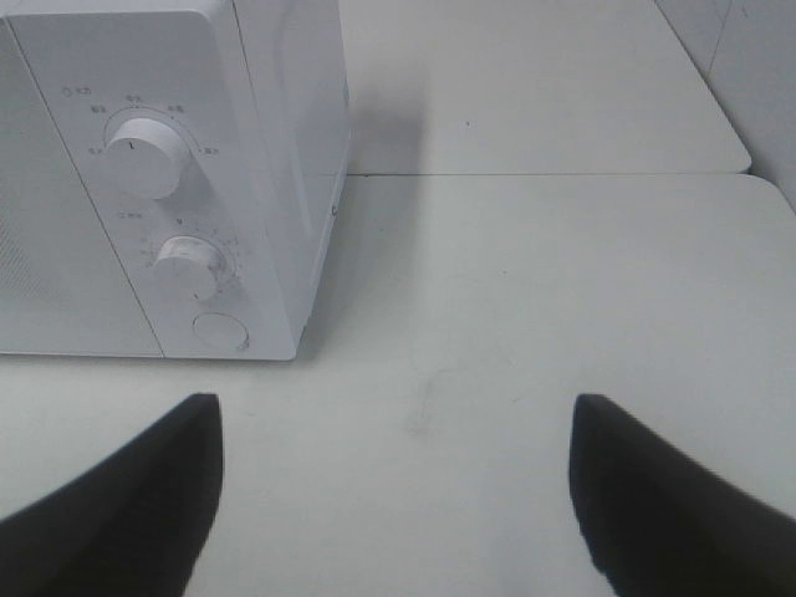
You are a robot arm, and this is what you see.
For someone facing the lens head-on, which arm, left or right, would have to reach across their body to touch the round control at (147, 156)? left
If a horizontal line sweeps down the photo from its top edge, which would it touch first, the round button at (219, 330) or the round control? the round control
Which vertical line of a 3x3 composition grid lies closer to the round button at (219, 330): right or left? left
Which way should the microwave at (175, 131) slide to reach the nearer side edge of the photo, left or right? left
Which side should I shove the microwave at (175, 131) from, right or left, so it slides out of the frame across the closer side edge? right
